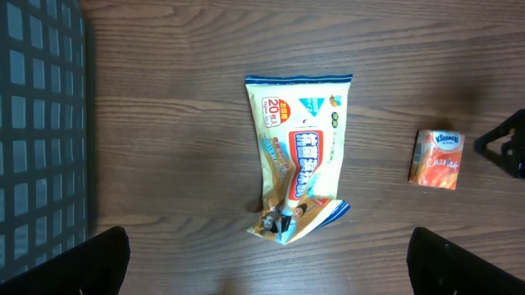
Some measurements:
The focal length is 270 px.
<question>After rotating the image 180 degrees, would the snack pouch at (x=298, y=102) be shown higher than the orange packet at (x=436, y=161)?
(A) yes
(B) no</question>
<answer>B</answer>
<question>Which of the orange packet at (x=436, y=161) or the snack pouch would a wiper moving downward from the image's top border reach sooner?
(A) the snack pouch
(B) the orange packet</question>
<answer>A</answer>
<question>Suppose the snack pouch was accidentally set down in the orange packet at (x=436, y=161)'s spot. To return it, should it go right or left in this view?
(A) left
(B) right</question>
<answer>A</answer>
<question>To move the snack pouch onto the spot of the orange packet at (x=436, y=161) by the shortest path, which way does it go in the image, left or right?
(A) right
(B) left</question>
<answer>A</answer>
